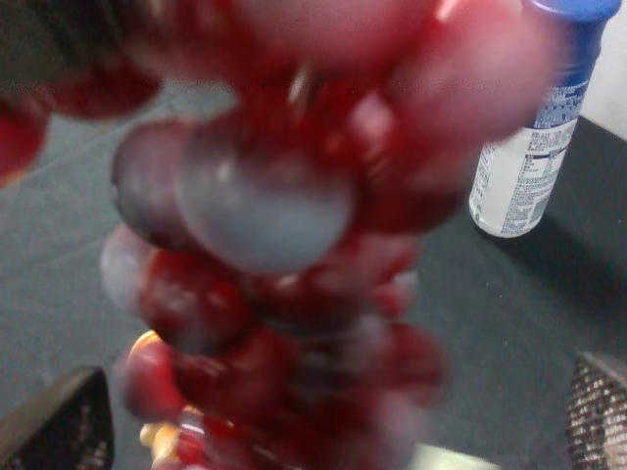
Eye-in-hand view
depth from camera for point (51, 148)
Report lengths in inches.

19.7 in

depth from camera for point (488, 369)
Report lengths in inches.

14.7 in

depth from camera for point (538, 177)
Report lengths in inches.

14.5 in

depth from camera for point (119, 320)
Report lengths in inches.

15.7 in

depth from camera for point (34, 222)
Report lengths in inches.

17.8 in

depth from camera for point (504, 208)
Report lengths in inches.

15.8 in

